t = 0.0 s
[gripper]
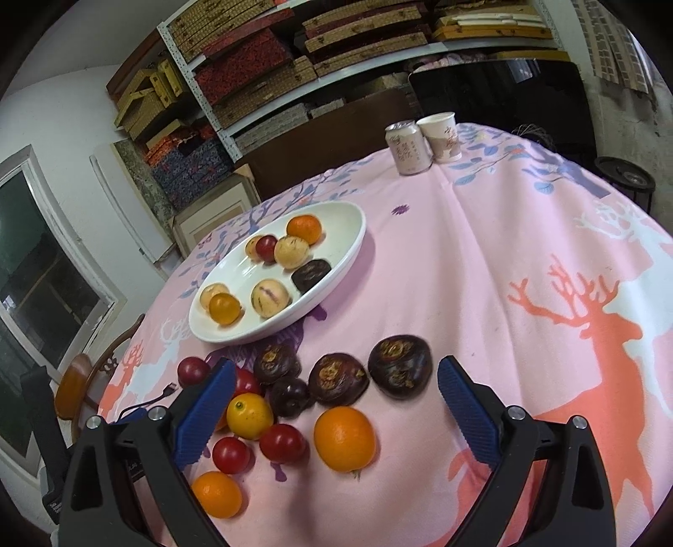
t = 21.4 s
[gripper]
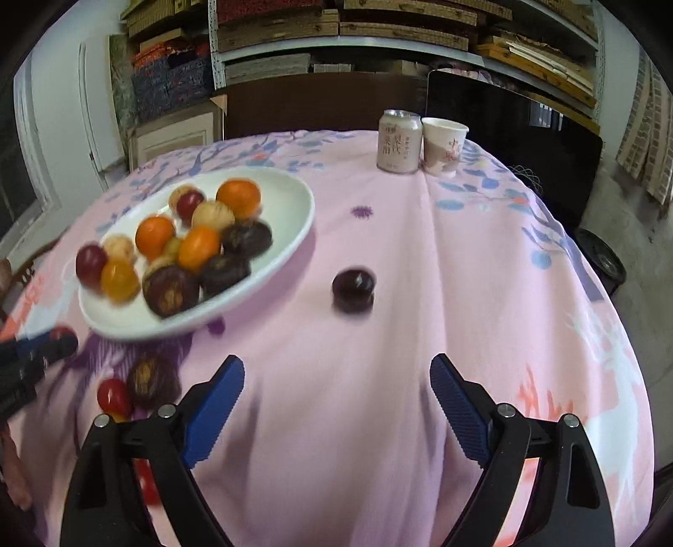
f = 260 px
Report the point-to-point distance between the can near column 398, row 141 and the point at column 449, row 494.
37.9 cm
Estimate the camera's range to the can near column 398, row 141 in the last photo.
31.1 cm
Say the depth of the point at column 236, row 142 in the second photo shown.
48.0 cm
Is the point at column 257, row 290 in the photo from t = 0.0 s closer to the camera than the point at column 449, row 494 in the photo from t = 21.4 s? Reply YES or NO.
NO
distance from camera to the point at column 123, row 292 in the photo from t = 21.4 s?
16.6 cm
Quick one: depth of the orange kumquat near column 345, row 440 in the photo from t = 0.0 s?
12.1 cm
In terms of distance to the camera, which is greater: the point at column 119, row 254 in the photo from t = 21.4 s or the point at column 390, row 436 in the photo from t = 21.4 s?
the point at column 119, row 254 in the photo from t = 21.4 s
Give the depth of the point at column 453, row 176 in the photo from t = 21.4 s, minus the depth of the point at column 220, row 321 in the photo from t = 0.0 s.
7.4 cm
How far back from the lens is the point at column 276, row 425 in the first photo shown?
15.0 cm
